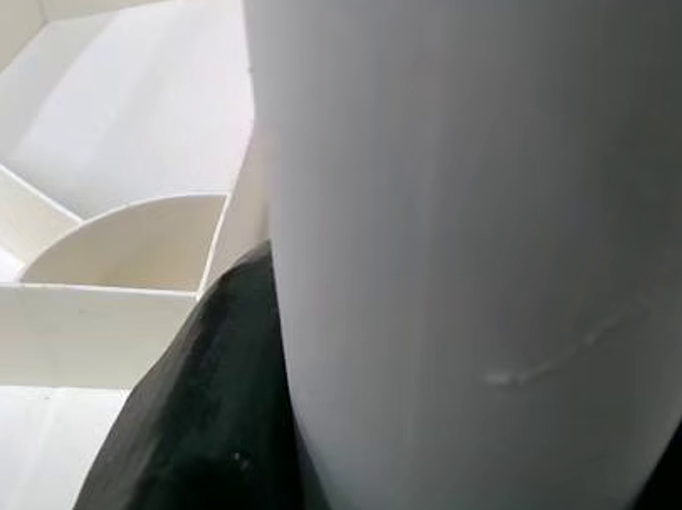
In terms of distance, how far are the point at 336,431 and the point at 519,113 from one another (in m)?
0.031

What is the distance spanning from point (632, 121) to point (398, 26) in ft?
0.058

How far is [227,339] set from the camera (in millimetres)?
65

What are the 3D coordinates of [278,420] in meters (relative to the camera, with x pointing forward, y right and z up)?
(0.062, -0.005, -0.014)

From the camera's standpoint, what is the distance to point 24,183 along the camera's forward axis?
16.9 centimetres

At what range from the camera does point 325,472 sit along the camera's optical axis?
0.063m

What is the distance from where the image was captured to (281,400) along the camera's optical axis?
63mm

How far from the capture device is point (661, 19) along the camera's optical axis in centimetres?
4.2

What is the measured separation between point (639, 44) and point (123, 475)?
0.170 feet

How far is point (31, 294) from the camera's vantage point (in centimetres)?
15.2

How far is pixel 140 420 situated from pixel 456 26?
0.140ft

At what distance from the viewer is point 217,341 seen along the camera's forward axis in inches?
2.56

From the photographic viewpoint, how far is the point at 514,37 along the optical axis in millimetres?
44

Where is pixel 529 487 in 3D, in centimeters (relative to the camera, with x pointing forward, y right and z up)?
(5.5, 1.5, -1.8)

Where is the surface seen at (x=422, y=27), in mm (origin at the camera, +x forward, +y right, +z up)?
(45, 6, 16)

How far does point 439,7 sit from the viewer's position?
1.74 inches
